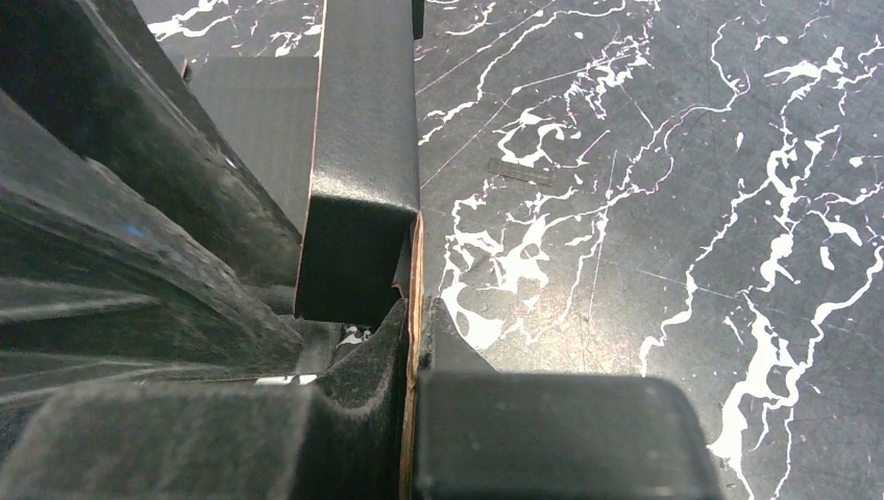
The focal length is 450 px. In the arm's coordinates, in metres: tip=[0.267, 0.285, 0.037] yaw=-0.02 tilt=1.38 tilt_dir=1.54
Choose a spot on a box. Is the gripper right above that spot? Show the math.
Box: at (365, 115)
Where the gripper would land: (418, 308)
Error right in the image ≈ -0.014 m
Error up in the image ≈ 0.025 m
Image right, in the arm's axes = (cos(yaw), sin(yaw)) = (cos(-0.02), sin(-0.02)) = (1.000, -0.020)
Image up, in the arm's axes = (-sin(yaw), cos(yaw)) = (0.020, 1.000)
Move = error right × image right + error up × image up = -0.014 × (1.000, -0.020) + 0.025 × (0.020, 1.000) = (-0.013, 0.025) m
Target = tip + move = (0.267, 0.285) + (-0.013, 0.025) = (0.254, 0.310) m
Length of the move = √((-0.013)² + 0.025²) = 0.028 m
Lined up (within 0.02 m)? 0.028 ≥ 0.02, so no
